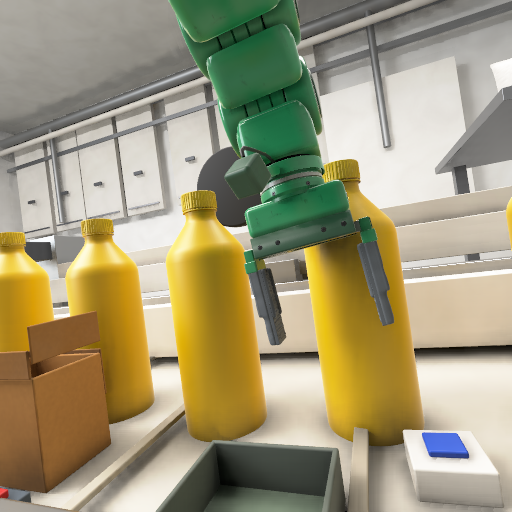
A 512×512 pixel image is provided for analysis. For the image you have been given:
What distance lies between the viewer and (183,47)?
11.662 ft

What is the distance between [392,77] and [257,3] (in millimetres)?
3408

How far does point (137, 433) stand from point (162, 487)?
0.449ft

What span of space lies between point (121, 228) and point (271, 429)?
437.7cm

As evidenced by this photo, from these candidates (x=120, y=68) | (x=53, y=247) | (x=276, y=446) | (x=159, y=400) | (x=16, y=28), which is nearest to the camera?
(x=276, y=446)

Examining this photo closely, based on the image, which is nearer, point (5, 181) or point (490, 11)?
point (490, 11)

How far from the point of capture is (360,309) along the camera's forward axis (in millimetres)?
337

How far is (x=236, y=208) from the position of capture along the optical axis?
0.549 metres

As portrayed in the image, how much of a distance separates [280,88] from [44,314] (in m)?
0.572

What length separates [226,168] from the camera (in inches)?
21.77

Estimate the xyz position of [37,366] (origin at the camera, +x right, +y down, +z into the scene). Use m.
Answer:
(-0.309, 0.156, 0.451)

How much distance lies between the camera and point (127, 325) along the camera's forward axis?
49.7 cm

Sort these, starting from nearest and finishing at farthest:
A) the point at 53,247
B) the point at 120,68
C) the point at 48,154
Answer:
the point at 53,247, the point at 120,68, the point at 48,154

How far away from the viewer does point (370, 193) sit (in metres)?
3.100

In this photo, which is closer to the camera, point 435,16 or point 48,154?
point 435,16

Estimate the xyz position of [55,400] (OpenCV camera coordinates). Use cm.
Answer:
(-22.2, 16.0, 35.3)

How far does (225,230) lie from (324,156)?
10.110 feet

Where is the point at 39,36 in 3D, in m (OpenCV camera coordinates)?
(-2.123, -2.153, 3.128)

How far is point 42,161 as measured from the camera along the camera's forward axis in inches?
179.33

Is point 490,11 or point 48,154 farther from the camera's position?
point 48,154

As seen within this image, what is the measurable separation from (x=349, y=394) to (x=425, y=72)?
3.471 metres

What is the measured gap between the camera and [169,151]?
159.11 inches

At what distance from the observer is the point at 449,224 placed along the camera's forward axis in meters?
0.678
